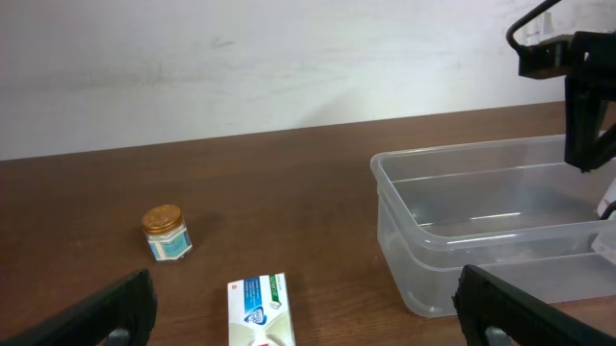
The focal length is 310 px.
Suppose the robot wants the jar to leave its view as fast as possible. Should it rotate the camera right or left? Right.
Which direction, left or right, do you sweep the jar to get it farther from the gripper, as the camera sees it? Left.
